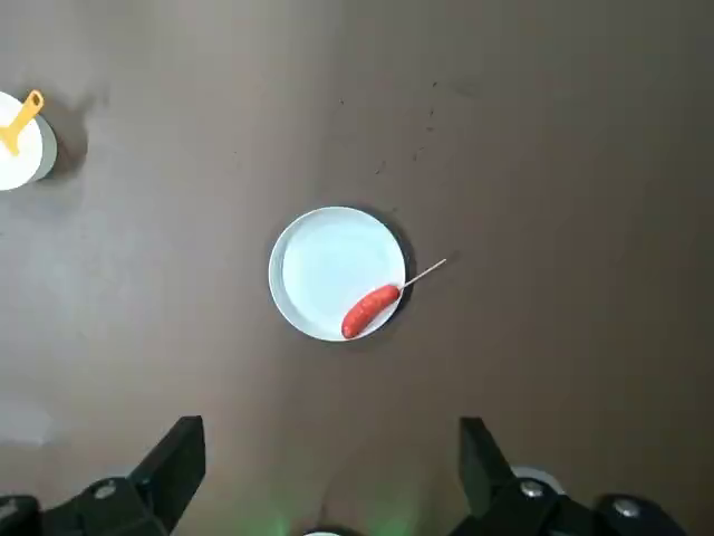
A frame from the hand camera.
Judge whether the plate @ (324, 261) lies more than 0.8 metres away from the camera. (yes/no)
No
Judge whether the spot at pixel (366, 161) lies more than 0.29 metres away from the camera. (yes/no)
Yes
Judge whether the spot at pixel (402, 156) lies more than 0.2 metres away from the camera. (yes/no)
Yes
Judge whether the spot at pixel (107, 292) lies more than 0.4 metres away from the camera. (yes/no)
Yes
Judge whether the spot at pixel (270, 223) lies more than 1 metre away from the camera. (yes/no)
No
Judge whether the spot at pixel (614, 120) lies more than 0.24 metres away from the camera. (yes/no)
Yes
